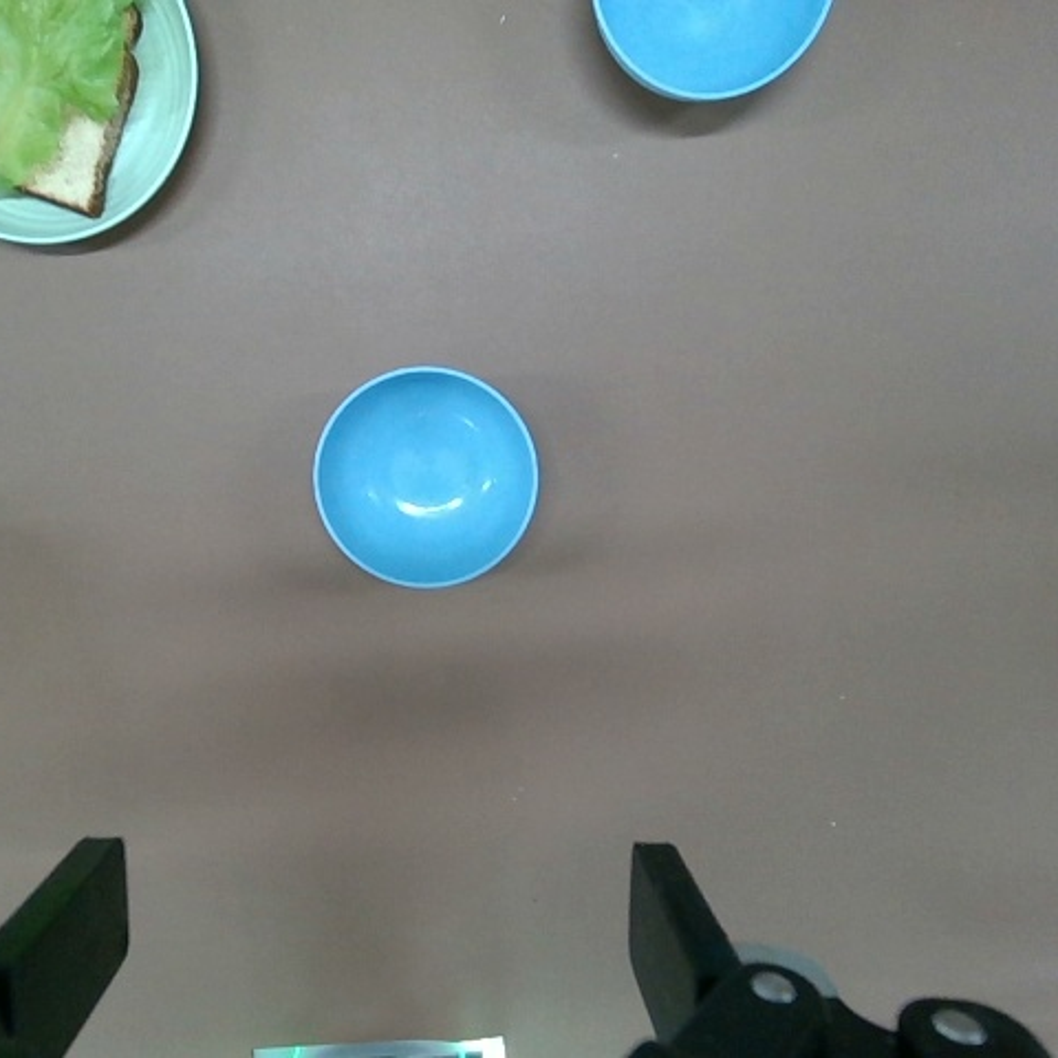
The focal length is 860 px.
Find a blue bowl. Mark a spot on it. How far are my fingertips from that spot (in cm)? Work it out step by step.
Where the fingertips would meet: pixel (383, 861), depth ≈ 16.4 cm
Blue bowl: pixel (426, 461), depth ≈ 54.6 cm
Forward = object depth - fingertip depth = 54.6 - 16.4 = 38.2 cm
Right of the fingertips ≈ 0.4 cm
Down from the fingertips ≈ -11.1 cm
Total distance = sqrt(forward^2 + right^2 + down^2) = sqrt(38.2^2 + 0.4^2 + (-11.1)^2) = 39.8 cm
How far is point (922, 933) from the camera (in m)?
0.634
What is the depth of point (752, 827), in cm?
61.6
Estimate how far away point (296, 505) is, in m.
0.570
